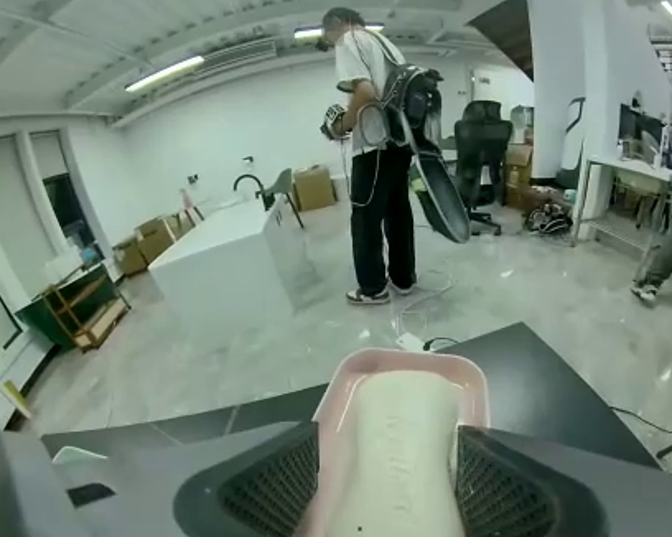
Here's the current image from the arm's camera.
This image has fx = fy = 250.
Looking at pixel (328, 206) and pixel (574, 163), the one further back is pixel (328, 206).
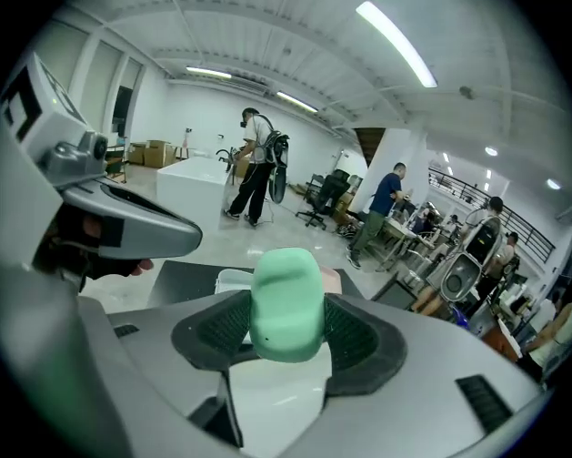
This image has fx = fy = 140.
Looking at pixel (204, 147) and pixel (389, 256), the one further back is pixel (204, 147).
